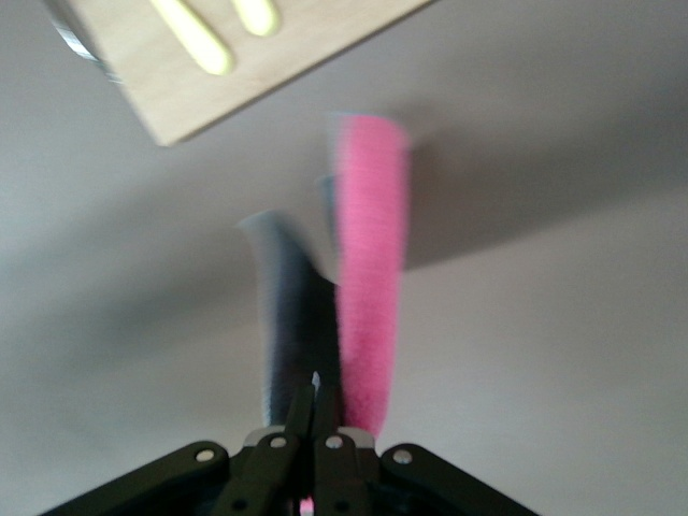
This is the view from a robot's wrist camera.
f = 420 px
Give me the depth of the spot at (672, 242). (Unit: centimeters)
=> 34.0 centimeters
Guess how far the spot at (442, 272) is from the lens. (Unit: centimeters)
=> 38.8 centimeters
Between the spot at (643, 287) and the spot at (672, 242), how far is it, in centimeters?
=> 4.6 centimeters
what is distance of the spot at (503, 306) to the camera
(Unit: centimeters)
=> 39.4 centimeters
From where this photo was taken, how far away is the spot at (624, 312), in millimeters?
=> 377 millimeters
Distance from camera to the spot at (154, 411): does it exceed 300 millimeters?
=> Yes
